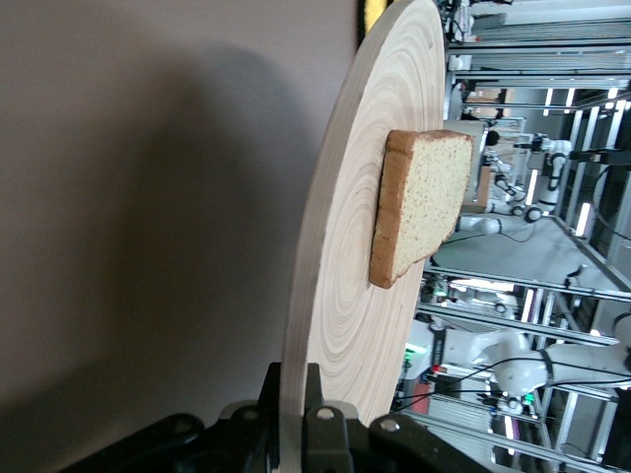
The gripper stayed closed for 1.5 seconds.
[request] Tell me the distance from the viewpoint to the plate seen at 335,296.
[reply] That's 213mm.
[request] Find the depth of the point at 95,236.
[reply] The depth is 151mm.
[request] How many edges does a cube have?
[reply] A cube has 12 edges.
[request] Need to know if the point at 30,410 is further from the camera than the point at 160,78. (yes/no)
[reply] No.
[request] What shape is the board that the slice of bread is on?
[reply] The board looks round.
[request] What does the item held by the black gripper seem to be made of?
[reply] Light-coloured wood.
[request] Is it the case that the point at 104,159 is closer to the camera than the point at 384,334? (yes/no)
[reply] Yes.
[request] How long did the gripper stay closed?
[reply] The gripper stayed closed for 1.5 seconds.
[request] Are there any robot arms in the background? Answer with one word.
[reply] Yes
